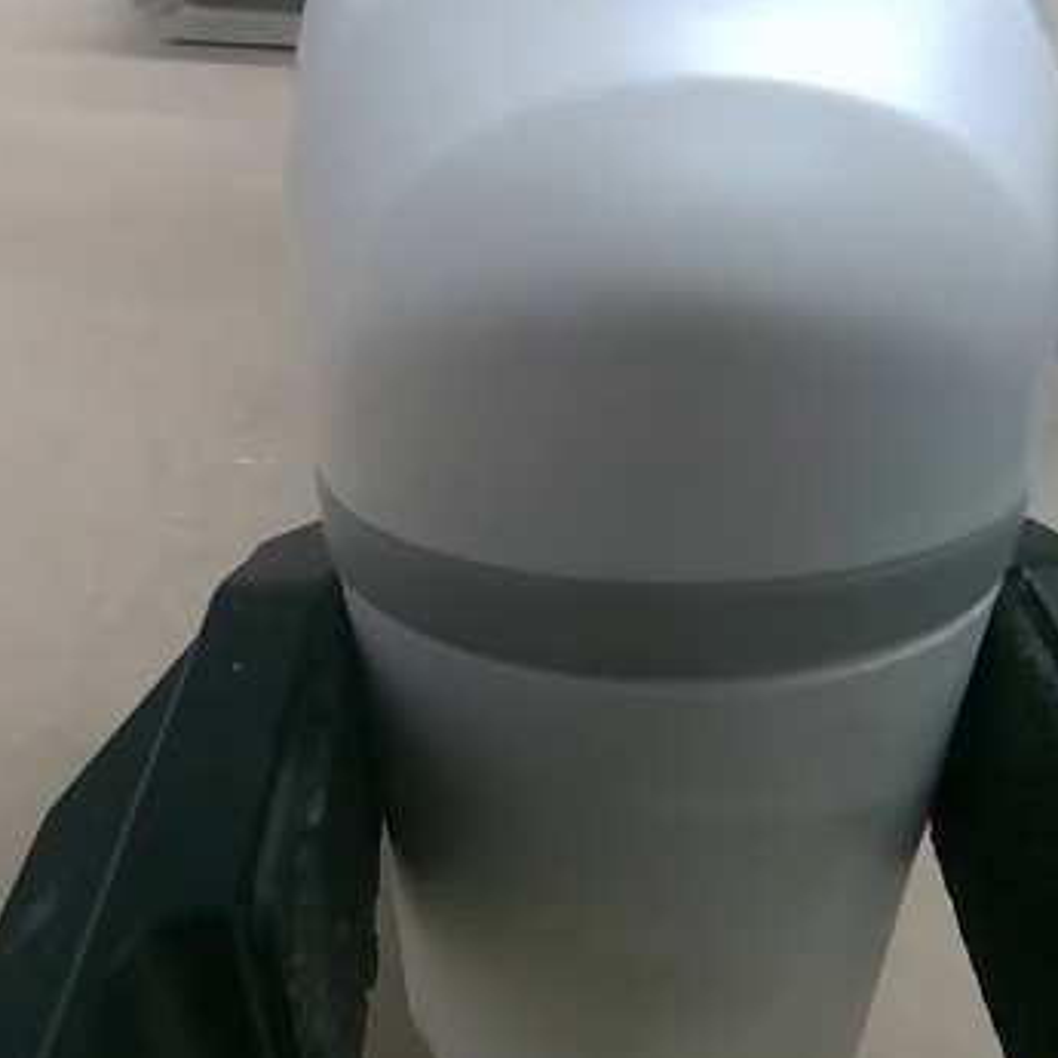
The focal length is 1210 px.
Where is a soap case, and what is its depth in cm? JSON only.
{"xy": [670, 525], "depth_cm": 6.1}
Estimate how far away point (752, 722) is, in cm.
6.7
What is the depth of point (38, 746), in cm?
14.7
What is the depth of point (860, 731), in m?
0.070
